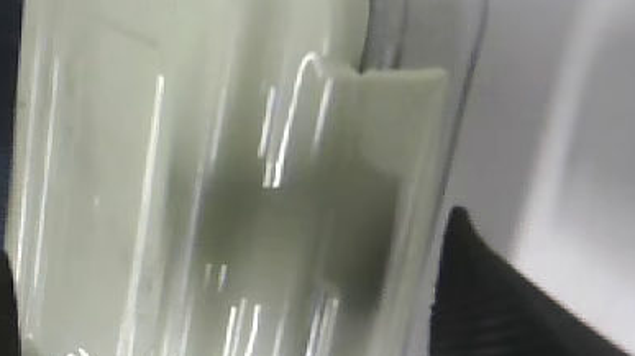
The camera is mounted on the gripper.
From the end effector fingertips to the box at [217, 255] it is 0.9 centimetres.
